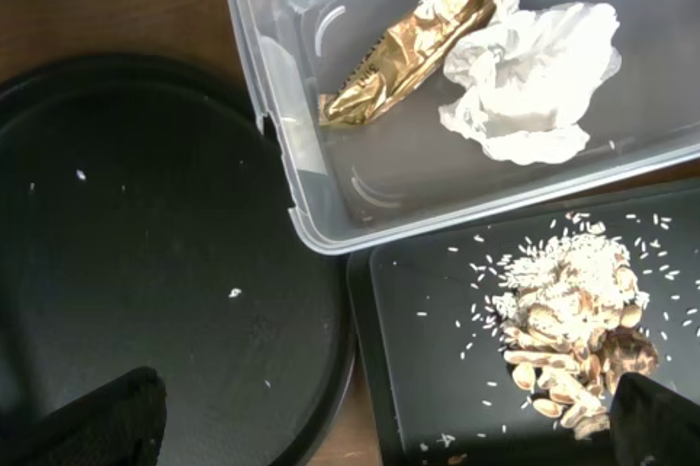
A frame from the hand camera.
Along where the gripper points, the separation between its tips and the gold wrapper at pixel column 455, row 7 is 260 millimeters.
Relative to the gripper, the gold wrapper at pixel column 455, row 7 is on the right.
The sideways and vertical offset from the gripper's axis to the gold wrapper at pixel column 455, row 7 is 43 millimeters to the right and 71 millimeters up.
